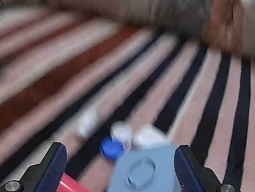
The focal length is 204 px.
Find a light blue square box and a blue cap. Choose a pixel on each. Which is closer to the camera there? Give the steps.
Light blue square box: at (145, 181), depth ~ 20.4 cm
Blue cap: at (111, 147), depth ~ 27.0 cm
Depths: 20.4 < 27.0
Answer: light blue square box
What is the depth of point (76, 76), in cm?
40.4
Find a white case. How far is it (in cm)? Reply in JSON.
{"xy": [147, 135], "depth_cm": 28.9}
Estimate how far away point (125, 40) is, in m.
0.543
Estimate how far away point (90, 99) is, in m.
0.357
